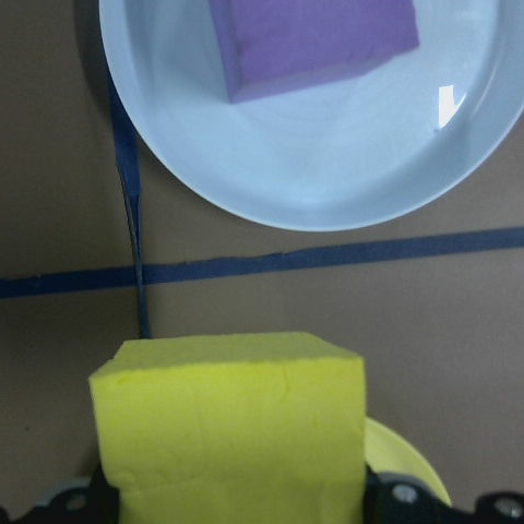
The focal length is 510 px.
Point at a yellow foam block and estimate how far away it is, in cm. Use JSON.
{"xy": [229, 428], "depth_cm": 11.9}
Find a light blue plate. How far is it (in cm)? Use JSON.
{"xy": [357, 152], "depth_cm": 23.1}
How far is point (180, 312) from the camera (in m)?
0.250
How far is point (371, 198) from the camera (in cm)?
23.1
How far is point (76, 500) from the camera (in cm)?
10.9
